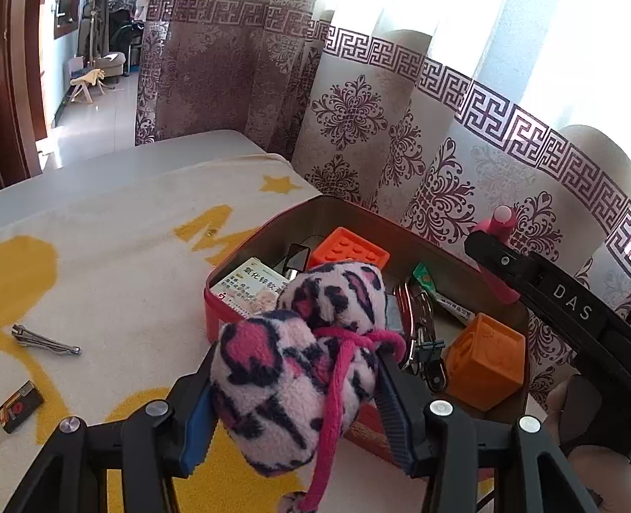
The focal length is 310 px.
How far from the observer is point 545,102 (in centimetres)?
20.8

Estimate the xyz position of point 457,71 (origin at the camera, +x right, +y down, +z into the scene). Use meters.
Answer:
(0.174, -0.226, 0.303)

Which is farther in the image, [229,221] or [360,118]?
[360,118]

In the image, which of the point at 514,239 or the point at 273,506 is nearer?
the point at 273,506

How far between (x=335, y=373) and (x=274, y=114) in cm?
50.1

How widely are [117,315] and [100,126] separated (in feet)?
8.587

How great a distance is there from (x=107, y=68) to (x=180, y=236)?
3.753m

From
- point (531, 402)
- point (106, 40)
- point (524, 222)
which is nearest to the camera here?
point (531, 402)

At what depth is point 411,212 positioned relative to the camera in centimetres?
35.8

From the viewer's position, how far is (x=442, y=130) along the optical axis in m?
0.348

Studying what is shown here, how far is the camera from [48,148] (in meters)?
1.576

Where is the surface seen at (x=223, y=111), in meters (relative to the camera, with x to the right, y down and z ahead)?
(-0.166, -0.268, 0.509)

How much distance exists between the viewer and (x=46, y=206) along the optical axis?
0.962 ft

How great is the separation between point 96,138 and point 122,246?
2291 millimetres

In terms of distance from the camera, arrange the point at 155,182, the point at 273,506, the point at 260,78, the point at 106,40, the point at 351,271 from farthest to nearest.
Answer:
the point at 106,40
the point at 260,78
the point at 155,182
the point at 273,506
the point at 351,271

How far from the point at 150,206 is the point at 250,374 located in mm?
316

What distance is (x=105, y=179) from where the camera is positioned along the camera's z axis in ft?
1.175

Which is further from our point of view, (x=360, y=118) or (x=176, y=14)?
(x=360, y=118)

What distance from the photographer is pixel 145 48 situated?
15.77 inches

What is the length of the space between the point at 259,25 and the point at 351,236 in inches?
16.45

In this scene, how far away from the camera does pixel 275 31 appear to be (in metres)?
0.392

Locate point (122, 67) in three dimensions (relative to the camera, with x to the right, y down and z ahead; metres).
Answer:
(-2.227, -2.268, 2.641)

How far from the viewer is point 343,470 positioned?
17.5 centimetres
